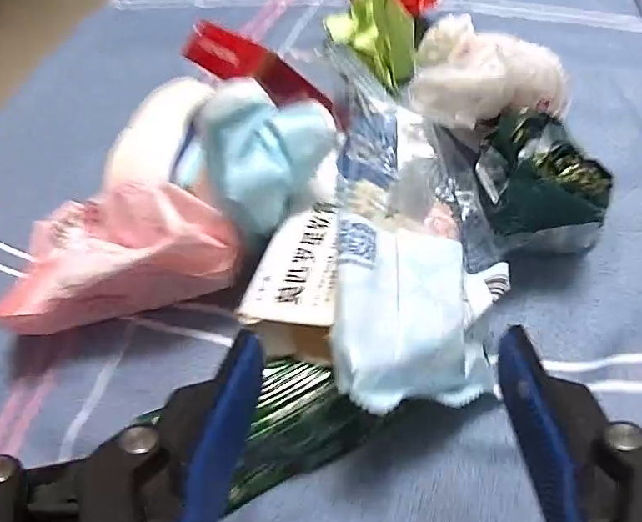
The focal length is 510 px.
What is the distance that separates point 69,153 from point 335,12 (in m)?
0.240

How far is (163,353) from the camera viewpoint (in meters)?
0.229

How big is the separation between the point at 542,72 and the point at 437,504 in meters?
0.198

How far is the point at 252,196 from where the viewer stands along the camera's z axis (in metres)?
0.189

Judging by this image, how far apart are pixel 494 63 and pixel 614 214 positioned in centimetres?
9.8

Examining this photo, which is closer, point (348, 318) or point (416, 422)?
point (348, 318)

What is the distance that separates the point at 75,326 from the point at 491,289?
0.192 metres

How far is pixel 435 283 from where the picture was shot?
0.523 ft

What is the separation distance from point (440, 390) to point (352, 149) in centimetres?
9.6

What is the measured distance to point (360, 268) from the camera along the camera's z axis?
6.31 inches

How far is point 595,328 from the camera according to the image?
7.73 inches

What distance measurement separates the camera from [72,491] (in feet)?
0.247

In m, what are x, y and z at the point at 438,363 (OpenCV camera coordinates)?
(0.035, 0.032, 0.152)

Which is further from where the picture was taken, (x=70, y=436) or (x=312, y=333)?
(x=70, y=436)

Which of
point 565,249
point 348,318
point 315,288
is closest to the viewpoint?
point 348,318

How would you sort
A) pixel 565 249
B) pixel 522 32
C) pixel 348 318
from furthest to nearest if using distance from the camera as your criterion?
pixel 522 32 > pixel 565 249 > pixel 348 318

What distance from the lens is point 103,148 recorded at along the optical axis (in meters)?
0.330

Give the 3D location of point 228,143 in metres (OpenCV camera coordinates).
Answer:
(-0.037, -0.045, 0.198)

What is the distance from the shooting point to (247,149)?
7.58 inches

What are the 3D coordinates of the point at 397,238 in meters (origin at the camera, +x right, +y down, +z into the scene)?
(0.025, -0.008, 0.169)

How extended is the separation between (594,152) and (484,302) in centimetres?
14.8

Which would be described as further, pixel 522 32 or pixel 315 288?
pixel 522 32

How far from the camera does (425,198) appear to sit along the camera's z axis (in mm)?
187
